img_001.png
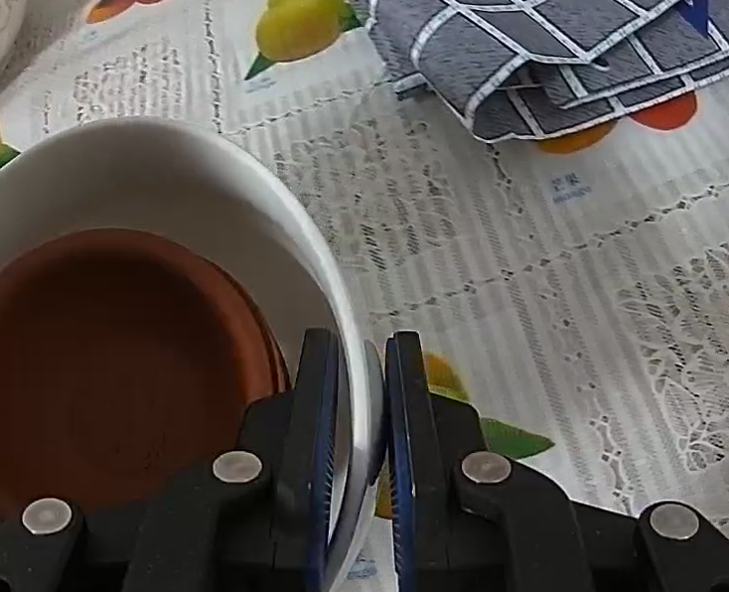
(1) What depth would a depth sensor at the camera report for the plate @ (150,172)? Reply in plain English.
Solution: Maybe 129 mm.
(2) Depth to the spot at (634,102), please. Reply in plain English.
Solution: The camera is 234 mm from the spot at (634,102).
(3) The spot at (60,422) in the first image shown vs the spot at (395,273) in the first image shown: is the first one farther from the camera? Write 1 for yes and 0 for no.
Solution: 0
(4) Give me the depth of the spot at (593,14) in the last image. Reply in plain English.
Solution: It's 234 mm away.
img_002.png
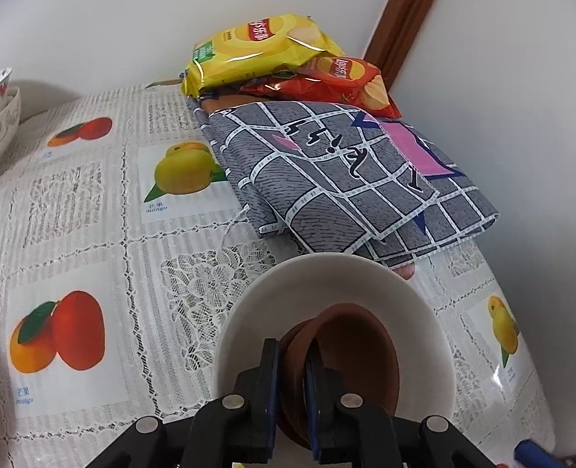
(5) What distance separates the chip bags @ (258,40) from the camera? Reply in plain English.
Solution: It's about 271 mm away.
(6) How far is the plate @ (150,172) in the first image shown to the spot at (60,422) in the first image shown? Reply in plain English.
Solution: Estimated: 60 mm.
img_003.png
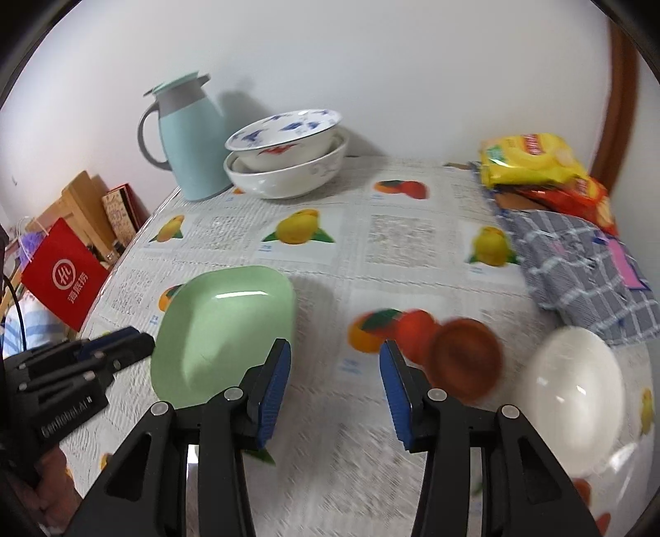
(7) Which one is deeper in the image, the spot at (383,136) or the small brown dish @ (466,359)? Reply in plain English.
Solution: The spot at (383,136) is farther.
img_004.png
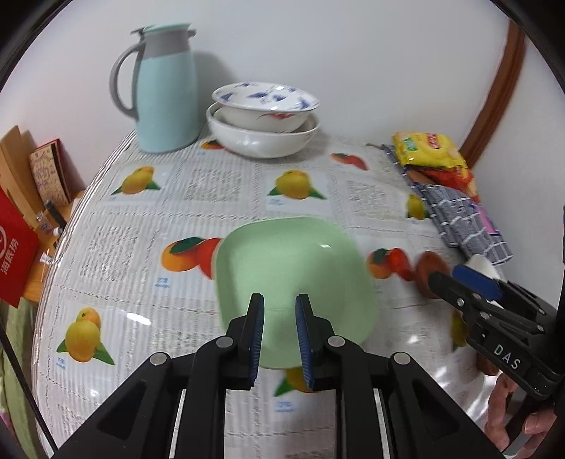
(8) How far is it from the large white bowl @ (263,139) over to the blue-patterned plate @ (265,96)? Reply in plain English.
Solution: Close to 175 mm.
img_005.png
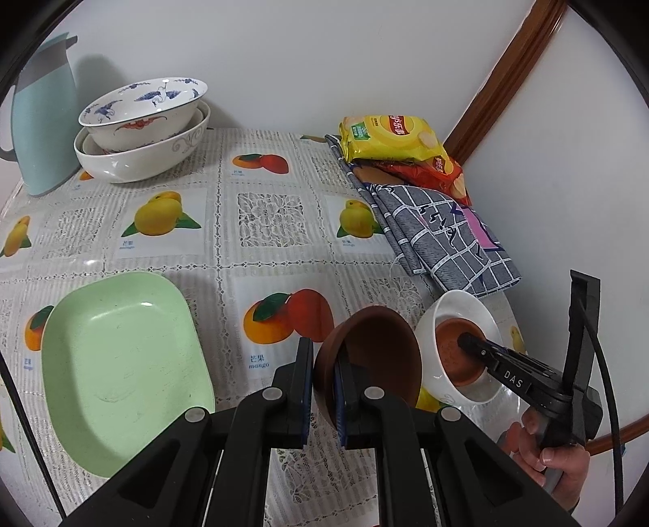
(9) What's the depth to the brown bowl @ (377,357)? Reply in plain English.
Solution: The camera is 130 mm from the brown bowl @ (377,357).
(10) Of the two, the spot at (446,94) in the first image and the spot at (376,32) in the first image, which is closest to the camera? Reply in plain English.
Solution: Closer: the spot at (446,94) in the first image
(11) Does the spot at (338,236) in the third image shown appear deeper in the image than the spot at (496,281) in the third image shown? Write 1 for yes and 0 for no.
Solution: 1
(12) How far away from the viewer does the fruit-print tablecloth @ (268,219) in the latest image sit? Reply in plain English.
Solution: Roughly 272 mm.
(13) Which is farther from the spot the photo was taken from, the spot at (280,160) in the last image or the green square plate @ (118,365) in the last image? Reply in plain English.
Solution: The spot at (280,160) in the last image is the farther one.
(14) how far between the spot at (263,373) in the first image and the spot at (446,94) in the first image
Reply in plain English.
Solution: Roughly 149 mm in a straight line.
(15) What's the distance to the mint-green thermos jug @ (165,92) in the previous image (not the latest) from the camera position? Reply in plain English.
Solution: Looks like 241 mm.
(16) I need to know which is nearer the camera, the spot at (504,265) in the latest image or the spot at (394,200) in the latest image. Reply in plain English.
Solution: The spot at (394,200) in the latest image is the nearer one.
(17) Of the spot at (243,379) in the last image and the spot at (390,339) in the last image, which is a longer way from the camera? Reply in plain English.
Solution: The spot at (243,379) in the last image is more distant.
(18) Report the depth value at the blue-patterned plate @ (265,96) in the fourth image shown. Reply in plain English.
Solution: It's 365 mm away.
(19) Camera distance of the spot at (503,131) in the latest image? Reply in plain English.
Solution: I'd estimate 402 mm.
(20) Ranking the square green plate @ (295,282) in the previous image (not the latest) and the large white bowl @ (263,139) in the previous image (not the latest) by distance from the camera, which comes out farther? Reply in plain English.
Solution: The large white bowl lies farther out.
